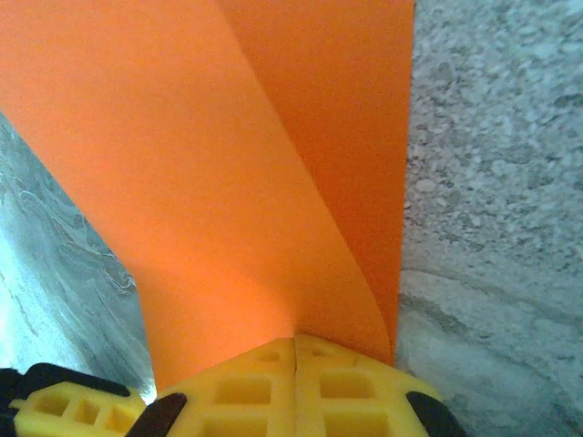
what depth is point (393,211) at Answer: 70 mm.
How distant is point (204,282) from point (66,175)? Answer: 81 mm.
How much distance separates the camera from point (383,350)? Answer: 78 mm.
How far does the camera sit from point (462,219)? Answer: 64 mm.
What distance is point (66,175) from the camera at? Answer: 143 mm.
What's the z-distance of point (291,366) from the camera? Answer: 73 mm.
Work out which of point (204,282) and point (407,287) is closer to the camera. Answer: Point (407,287).
